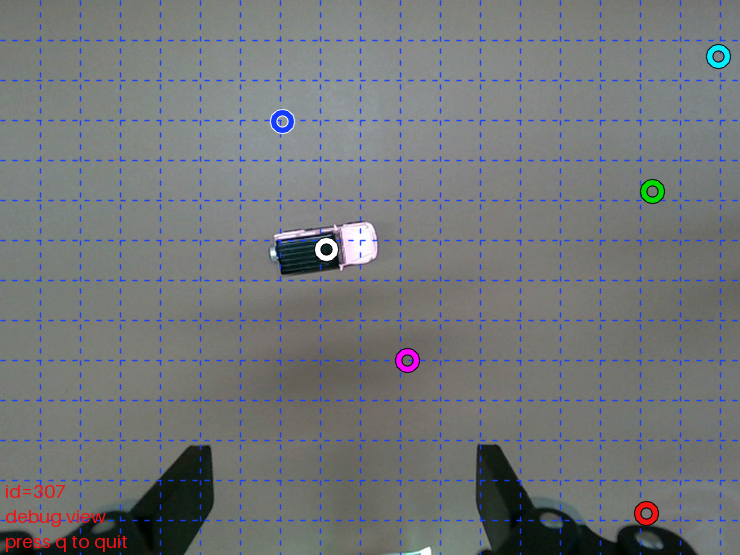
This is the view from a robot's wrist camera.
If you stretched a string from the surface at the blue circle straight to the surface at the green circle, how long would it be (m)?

0.498 m

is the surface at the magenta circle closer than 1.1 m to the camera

yes

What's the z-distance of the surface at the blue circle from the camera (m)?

0.545 m

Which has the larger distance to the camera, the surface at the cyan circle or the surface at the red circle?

the surface at the red circle

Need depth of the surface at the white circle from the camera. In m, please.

0.542 m

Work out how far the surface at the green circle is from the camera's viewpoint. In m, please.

0.603 m

